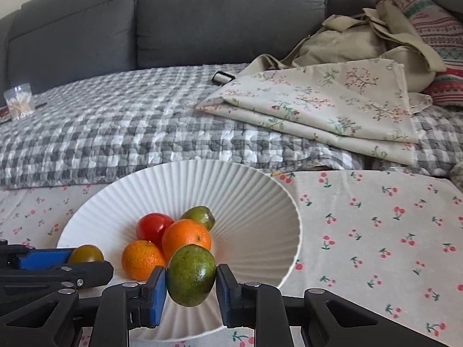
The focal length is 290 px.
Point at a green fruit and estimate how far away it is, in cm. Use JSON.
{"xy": [190, 274], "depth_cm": 12.8}
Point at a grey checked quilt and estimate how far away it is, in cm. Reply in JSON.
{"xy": [99, 130], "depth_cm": 42.1}
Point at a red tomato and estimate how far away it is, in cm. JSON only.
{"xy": [151, 227], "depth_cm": 26.1}
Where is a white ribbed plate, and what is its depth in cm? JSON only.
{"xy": [255, 234], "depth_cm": 24.8}
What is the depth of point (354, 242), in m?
0.241
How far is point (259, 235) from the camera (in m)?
0.245
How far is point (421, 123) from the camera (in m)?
0.309
